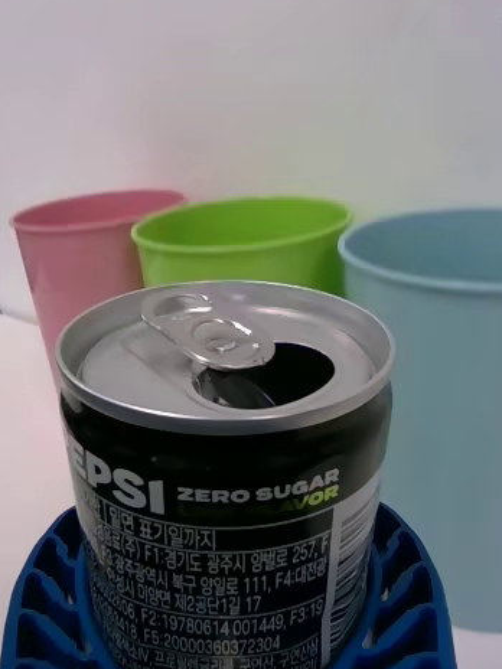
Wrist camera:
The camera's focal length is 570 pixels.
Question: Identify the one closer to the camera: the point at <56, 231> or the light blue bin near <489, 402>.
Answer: The light blue bin near <489, 402>

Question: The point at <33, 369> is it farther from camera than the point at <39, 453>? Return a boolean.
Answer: True

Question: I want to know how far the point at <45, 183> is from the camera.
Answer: Roughly 70.0 cm

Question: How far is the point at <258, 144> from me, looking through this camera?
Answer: Roughly 49.9 cm

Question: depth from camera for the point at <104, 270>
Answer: Roughly 46.4 cm

